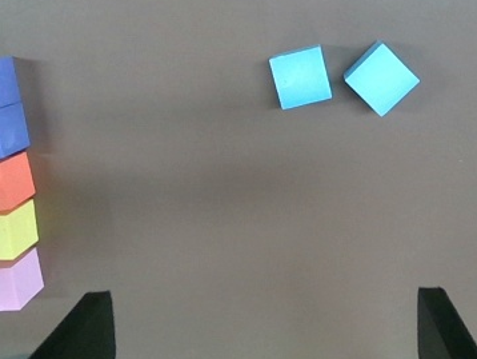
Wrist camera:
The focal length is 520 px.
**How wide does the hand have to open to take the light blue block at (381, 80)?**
6.7 cm.

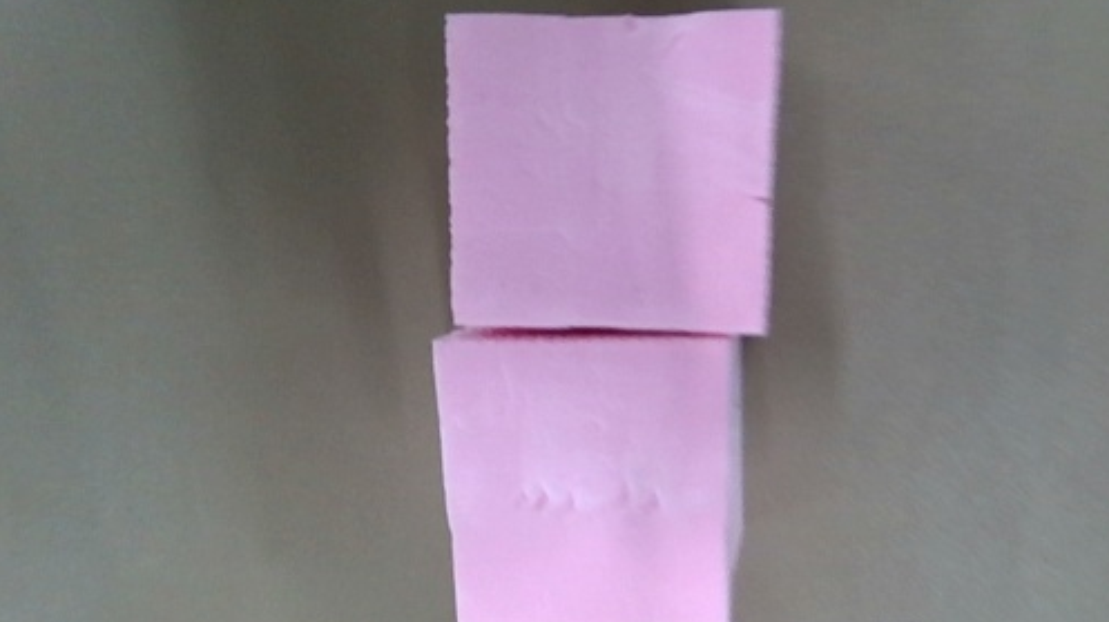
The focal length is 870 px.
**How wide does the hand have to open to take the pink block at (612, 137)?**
5.8 cm.

